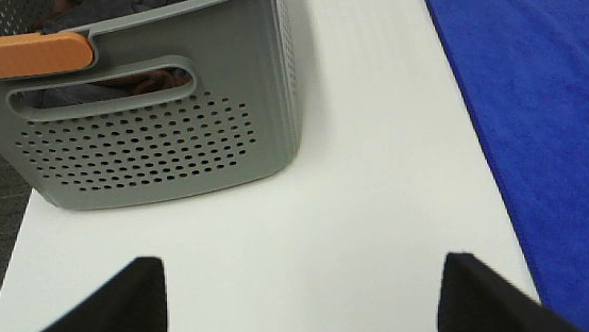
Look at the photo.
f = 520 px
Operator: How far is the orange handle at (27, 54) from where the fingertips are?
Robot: Approximately 25.7 cm
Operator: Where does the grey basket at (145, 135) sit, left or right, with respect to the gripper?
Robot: Left
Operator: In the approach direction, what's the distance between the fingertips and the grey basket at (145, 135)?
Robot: Approximately 26.1 cm
